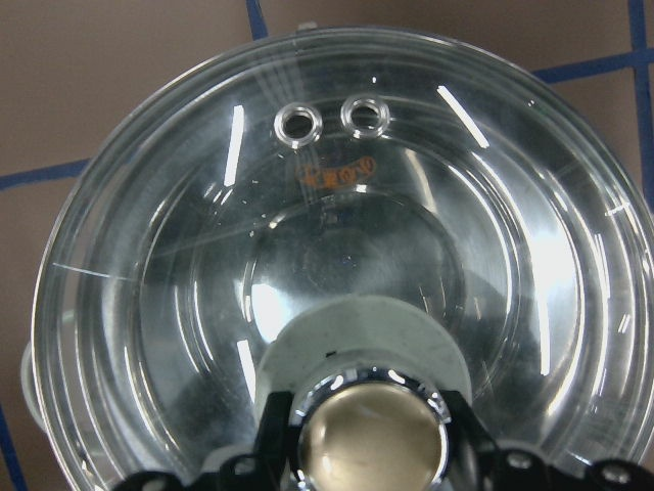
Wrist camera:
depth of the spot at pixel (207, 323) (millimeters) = 263
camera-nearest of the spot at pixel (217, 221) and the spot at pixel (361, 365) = spot at pixel (361, 365)
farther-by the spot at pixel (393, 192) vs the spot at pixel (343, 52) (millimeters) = 81
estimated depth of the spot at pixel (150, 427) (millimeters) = 211
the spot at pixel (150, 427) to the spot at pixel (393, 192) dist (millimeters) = 168
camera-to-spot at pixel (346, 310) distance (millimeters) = 163
